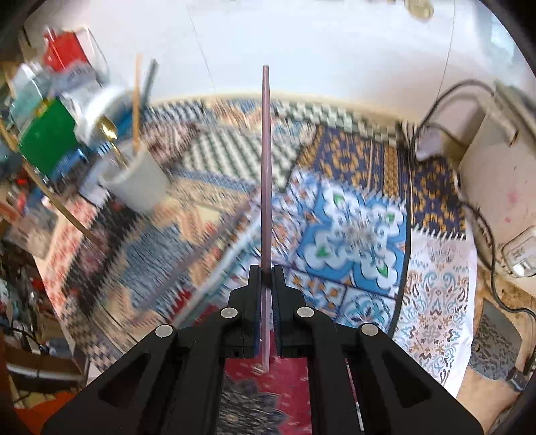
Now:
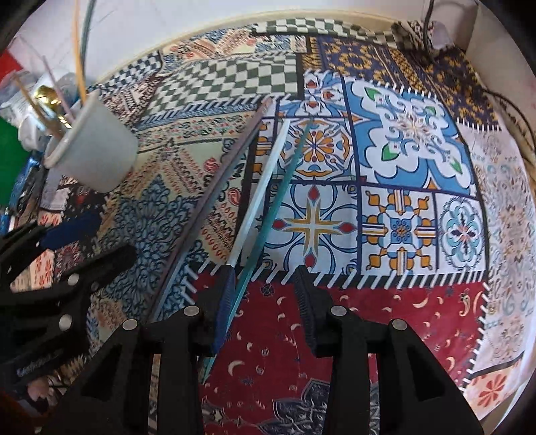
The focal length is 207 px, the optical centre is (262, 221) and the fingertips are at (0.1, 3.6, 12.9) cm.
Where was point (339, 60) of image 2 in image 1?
[331, 157]
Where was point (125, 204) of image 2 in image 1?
[151, 229]
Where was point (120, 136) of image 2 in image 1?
[158, 182]
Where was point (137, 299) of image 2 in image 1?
[142, 292]
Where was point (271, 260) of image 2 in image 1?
[223, 295]
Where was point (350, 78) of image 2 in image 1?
[327, 180]
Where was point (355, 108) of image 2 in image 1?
[317, 210]
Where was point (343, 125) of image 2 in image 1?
[300, 224]
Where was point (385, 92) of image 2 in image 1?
[350, 198]
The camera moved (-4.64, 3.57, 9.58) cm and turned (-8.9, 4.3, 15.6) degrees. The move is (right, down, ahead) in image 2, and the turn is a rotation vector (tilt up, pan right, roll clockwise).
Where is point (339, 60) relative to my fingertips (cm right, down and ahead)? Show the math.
Match in image 1: (331, 157)
Lens distortion: too large to triangulate
Depth by eye ≈ 18.3 cm
Right of the camera ≈ 9.5 cm
Down from the camera ≈ -19.7 cm
Offset = (right, down, depth) - fingertips = (9.5, -19.7, 18.3) - (0.1, 3.6, 12.9) = (9.4, -23.3, 5.4) cm
Is that point where the fingertips would close? no
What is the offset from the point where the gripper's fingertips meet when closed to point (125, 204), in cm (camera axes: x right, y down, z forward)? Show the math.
Match in image 1: (151, 229)
Lens distortion: too large to triangulate
Depth by eye ≈ 17.9 cm
Right of the camera ≈ -14.0 cm
Down from the camera ≈ -1.7 cm
Offset = (right, down, depth) - fingertips = (-14.0, -1.7, 17.9) - (0.1, 3.6, 12.9) = (-14.1, -5.3, 5.0) cm
Is that point where the fingertips would close? no
